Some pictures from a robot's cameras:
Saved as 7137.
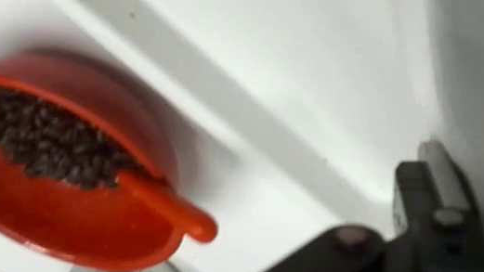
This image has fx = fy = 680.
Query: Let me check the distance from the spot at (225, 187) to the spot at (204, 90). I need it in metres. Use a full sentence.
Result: From the spot at (225, 187) to the spot at (204, 90) it is 0.102 meters.
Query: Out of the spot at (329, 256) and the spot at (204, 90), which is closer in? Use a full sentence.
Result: When the spot at (329, 256) and the spot at (204, 90) are compared by distance to the camera, the closer is the spot at (329, 256).
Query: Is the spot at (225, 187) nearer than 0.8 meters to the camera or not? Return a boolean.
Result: True
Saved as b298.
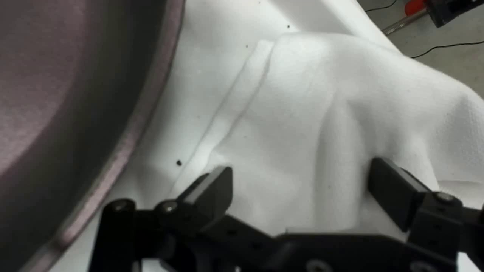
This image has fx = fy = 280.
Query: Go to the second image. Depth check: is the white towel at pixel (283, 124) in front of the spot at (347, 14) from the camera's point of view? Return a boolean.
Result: True
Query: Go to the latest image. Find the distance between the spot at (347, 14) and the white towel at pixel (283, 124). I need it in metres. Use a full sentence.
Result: Between the spot at (347, 14) and the white towel at pixel (283, 124), the distance is 0.093 meters.
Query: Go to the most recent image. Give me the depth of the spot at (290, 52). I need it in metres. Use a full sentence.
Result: The estimated depth of the spot at (290, 52) from the camera is 0.157 meters.
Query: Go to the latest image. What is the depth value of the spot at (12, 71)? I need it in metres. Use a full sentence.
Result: In camera coordinates, the spot at (12, 71) has a depth of 0.130 meters.
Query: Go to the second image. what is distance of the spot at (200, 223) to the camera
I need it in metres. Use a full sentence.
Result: The picture puts the spot at (200, 223) at a depth of 0.101 meters.
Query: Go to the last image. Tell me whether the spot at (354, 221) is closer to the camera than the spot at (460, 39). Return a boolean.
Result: True
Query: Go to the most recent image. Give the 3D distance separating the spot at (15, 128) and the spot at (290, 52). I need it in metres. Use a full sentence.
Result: The direct distance between the spot at (15, 128) and the spot at (290, 52) works out to 0.143 meters.
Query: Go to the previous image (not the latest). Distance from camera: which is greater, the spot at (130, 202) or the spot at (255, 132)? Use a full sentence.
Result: Of the spot at (130, 202) and the spot at (255, 132), the camera is farther from the spot at (130, 202).
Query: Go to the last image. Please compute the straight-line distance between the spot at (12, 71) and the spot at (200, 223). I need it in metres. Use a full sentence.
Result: Between the spot at (12, 71) and the spot at (200, 223), the distance is 0.116 meters.
